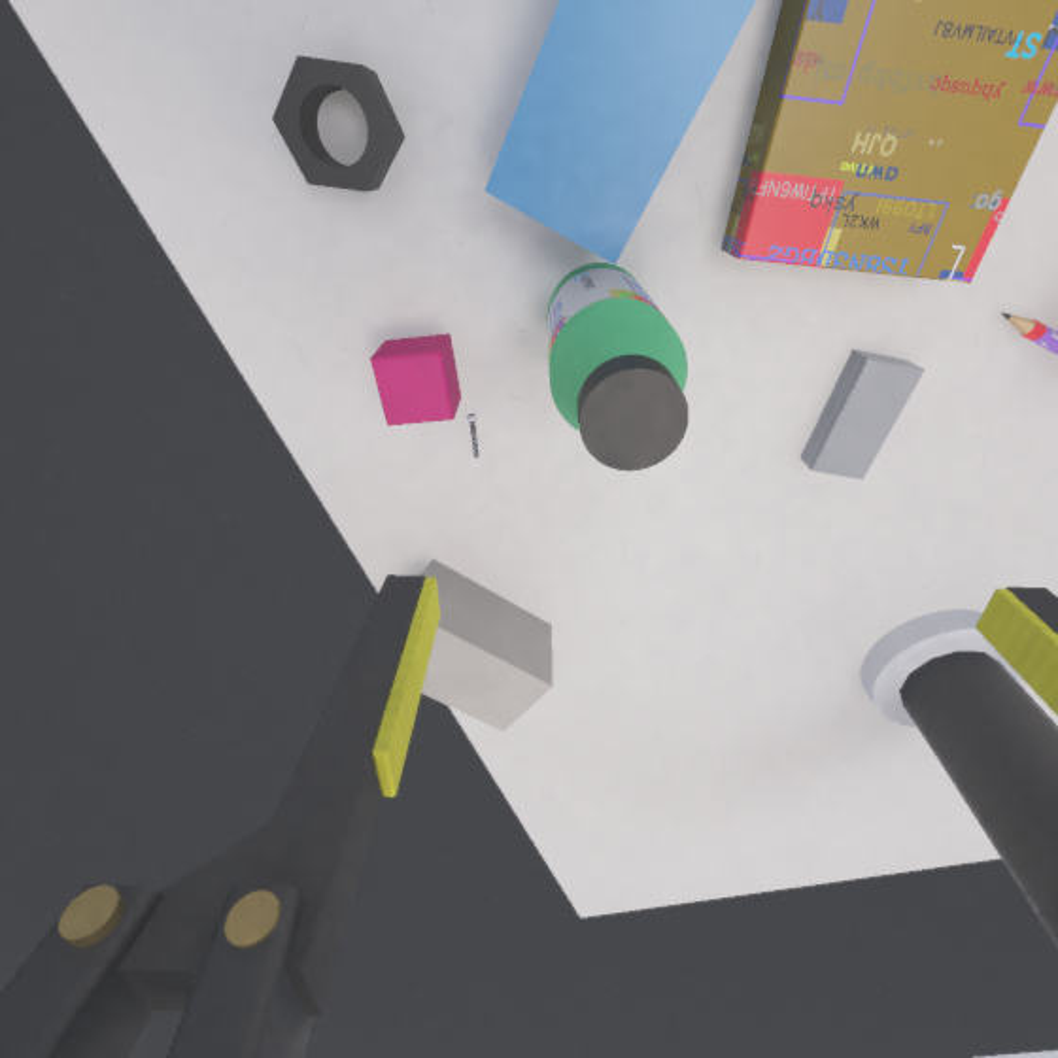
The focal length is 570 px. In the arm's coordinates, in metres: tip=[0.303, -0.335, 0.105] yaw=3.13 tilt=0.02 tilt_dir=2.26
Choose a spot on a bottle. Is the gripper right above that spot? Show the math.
Bottle: pixel (624, 382)
Spot straight below the gripper: (646, 439)
Error right in the picture ~ -0.008 m
Error up in the picture ~ 0.017 m
Picture right, in the arm's axes = (cos(yaw), sin(yaw)) = (cos(3.13), sin(3.13)) = (-1.000, 0.012)
Picture up, in the arm's axes = (-sin(yaw), cos(yaw)) = (-0.012, -1.000)
Move = error right * picture right + error up * picture up = -0.008 * (-1.000, 0.012) + 0.017 * (-0.012, -1.000) = (0.008, -0.017) m
Target = tip + move = (0.303, -0.335) + (0.008, -0.017) = (0.311, -0.352) m
Length of the move = sqrt(0.008**2 + (-0.017)**2) = 0.019 m
Lined up (within 0.02 m)? 0.019 < 0.02, so yes
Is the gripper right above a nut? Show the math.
Nut: pixel (305, 133)
Spot straight below the gripper: (646, 439)
Error right in the picture ~ -0.118 m
Error up in the picture ~ 0.074 m
Picture right, in the arm's axes = (cos(yaw), sin(yaw)) = (cos(3.13), sin(3.13)) = (-1.000, 0.012)
Picture up, in the arm's axes = (-sin(yaw), cos(yaw)) = (-0.012, -1.000)
Move = error right * picture right + error up * picture up = -0.118 * (-1.000, 0.012) + 0.074 * (-0.012, -1.000) = (0.117, -0.075) m
Target = tip + move = (0.303, -0.335) + (0.117, -0.075) = (0.420, -0.410) m
Length of the move = sqrt(0.117**2 + (-0.075)**2) = 0.139 m
Lined up (within 0.02 m)? 0.139 >= 0.02, so no
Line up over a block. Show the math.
Block: pixel (611, 112)
Spot straight below the gripper: (646, 439)
Error right in the picture ~ -0.009 m
Error up in the picture ~ 0.079 m
Picture right, in the arm's axes = (cos(yaw), sin(yaw)) = (cos(3.13), sin(3.13)) = (-1.000, 0.012)
Picture up, in the arm's axes = (-sin(yaw), cos(yaw)) = (-0.012, -1.000)
Move = error right * picture right + error up * picture up = -0.009 * (-1.000, 0.012) + 0.079 * (-0.012, -1.000) = (0.008, -0.079) m
Target = tip + move = (0.303, -0.335) + (0.008, -0.079) = (0.311, -0.414) m
Length of the move = sqrt(0.008**2 + (-0.079)**2) = 0.079 m
Lined up already (within 0.02 m)? 0.079 >= 0.02, so no
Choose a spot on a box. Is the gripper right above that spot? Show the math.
Box: pixel (892, 133)
Spot straight below the gripper: (646, 439)
Error right in the picture ~ 0.092 m
Error up in the picture ~ 0.074 m
Picture right, in the arm's axes = (cos(yaw), sin(yaw)) = (cos(3.13), sin(3.13)) = (-1.000, 0.012)
Picture up, in the arm's axes = (-sin(yaw), cos(yaw)) = (-0.012, -1.000)
Move = error right * picture right + error up * picture up = 0.092 * (-1.000, 0.012) + 0.074 * (-0.012, -1.000) = (-0.093, -0.073) m
Target = tip + move = (0.303, -0.335) + (-0.093, -0.073) = (0.210, -0.408) m
Length of the move = sqrt((-0.093)**2 + (-0.073)**2) = 0.118 m
Lined up (within 0.02 m)? 0.118 >= 0.02, so no
